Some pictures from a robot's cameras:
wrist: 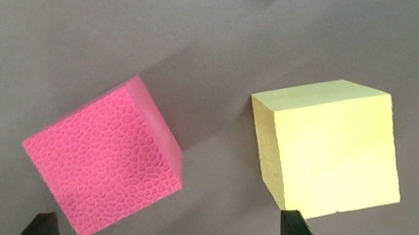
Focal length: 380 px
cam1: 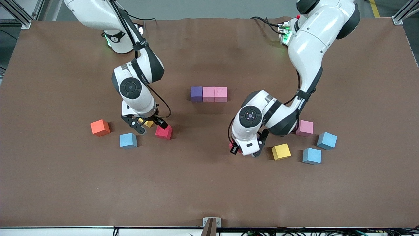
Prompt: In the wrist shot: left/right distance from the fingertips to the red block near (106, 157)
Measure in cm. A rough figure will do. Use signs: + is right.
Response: -3

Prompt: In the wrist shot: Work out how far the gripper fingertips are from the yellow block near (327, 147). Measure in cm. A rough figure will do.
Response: 9

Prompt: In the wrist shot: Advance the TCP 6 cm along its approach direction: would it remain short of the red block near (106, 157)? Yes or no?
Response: No.

